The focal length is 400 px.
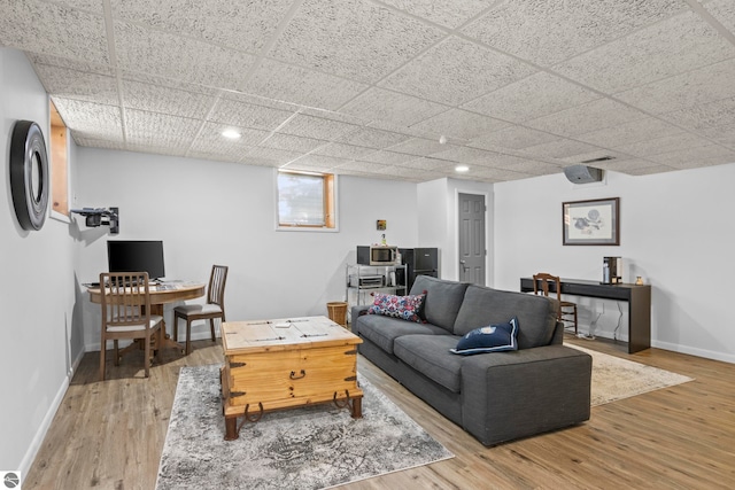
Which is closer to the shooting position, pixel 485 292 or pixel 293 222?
pixel 485 292

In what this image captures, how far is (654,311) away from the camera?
16.2 ft

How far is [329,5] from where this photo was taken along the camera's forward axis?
5.63 feet

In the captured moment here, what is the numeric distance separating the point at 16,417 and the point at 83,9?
80.7 inches

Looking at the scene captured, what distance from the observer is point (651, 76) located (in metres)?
2.34

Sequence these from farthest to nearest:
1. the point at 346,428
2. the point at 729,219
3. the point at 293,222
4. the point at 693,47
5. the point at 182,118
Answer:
1. the point at 293,222
2. the point at 729,219
3. the point at 182,118
4. the point at 346,428
5. the point at 693,47

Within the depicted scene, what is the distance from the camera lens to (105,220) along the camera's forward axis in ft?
14.5

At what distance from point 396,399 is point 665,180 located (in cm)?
432

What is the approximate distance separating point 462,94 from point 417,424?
2.29 metres

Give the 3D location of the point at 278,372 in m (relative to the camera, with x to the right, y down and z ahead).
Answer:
(-0.61, 0.87, 2.71)

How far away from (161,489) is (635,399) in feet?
11.4

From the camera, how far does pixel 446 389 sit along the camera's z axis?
2.79 m

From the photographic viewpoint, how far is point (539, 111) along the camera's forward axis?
303 centimetres

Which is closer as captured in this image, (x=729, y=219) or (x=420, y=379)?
(x=420, y=379)

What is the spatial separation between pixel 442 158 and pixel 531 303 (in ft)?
8.02

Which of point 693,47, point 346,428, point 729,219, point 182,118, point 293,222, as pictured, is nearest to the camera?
point 693,47

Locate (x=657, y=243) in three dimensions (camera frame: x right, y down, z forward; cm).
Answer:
(360, -1, 492)

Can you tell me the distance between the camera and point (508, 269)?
6.71 m

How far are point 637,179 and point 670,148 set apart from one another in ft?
4.52

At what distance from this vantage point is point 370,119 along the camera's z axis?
10.9ft

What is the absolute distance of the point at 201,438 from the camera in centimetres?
254

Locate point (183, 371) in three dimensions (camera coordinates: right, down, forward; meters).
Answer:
(-1.80, 1.23, 3.87)

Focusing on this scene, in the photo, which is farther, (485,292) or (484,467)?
(485,292)
